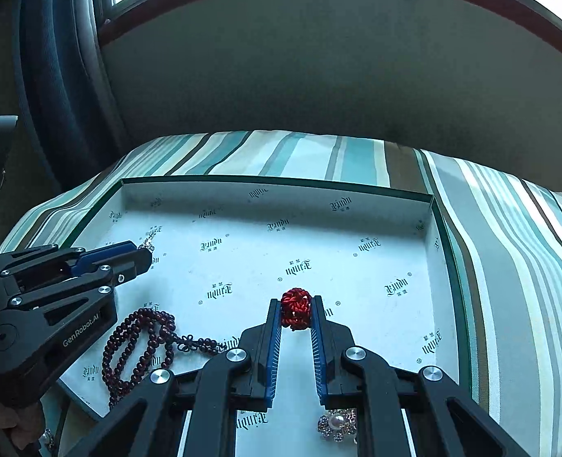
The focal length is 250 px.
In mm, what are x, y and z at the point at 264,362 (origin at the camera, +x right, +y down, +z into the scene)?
(-6, 44, 74)

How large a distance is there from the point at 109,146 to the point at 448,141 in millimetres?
1045

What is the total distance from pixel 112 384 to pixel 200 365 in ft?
0.218

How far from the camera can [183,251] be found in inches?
8.09

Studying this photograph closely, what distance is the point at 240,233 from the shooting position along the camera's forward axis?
0.213 m

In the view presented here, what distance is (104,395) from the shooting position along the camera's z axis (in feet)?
0.370

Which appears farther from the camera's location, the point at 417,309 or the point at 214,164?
the point at 214,164

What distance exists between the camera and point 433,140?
53.4cm

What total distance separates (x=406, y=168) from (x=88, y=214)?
0.393 meters

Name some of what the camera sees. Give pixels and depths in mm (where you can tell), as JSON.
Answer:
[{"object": "red woven knot charm", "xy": [296, 308], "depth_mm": 115}, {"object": "pearl flower brooch", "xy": [338, 424], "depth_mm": 94}, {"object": "dark red bead string", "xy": [146, 347]}, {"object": "striped cloth", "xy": [518, 277]}]

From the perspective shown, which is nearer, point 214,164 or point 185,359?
point 185,359

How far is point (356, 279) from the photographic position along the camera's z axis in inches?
6.63

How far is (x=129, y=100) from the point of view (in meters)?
0.658

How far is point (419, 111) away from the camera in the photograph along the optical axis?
499mm

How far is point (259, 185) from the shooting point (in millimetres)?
215

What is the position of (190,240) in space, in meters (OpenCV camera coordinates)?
(-0.081, 0.010, 0.213)

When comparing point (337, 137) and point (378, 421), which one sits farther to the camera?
point (337, 137)

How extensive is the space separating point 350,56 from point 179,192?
19.51 inches
